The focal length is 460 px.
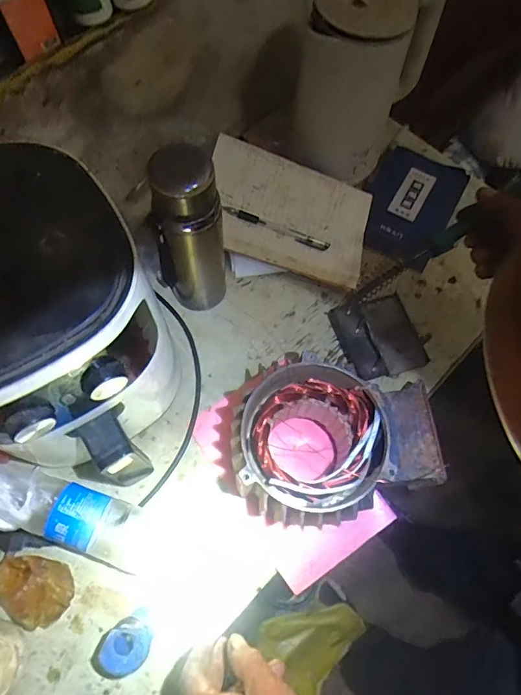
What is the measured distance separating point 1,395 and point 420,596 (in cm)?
116.1

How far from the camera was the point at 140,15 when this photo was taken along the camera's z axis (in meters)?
0.496

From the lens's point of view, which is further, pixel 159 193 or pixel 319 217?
pixel 319 217

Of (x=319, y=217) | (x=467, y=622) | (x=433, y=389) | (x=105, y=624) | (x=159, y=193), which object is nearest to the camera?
(x=159, y=193)

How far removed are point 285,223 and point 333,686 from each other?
1.098 m

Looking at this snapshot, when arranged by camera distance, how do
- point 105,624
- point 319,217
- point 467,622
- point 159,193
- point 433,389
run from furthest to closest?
point 467,622, point 319,217, point 433,389, point 105,624, point 159,193

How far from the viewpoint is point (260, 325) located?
641 mm

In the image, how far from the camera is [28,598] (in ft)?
1.493

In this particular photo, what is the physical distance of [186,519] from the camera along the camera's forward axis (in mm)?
539

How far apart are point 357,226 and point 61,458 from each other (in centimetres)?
51.5

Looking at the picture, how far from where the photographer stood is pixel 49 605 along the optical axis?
1.541 feet

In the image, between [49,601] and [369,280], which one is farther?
[369,280]

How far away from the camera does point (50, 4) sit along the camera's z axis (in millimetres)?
450

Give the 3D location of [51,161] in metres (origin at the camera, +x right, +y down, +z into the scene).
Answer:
(-0.178, -0.158, 0.390)

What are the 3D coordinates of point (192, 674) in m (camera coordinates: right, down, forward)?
(-0.057, 0.271, 0.379)

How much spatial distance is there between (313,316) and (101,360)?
346 millimetres

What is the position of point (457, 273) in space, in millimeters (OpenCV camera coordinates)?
(284, -106, 659)

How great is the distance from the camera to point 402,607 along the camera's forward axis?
3.705 feet

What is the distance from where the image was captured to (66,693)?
47.4 cm

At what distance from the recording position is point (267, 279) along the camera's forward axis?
2.180ft

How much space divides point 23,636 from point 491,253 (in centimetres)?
64.5

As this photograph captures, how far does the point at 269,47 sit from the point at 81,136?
1.018ft

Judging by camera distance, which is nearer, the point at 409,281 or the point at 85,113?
the point at 85,113
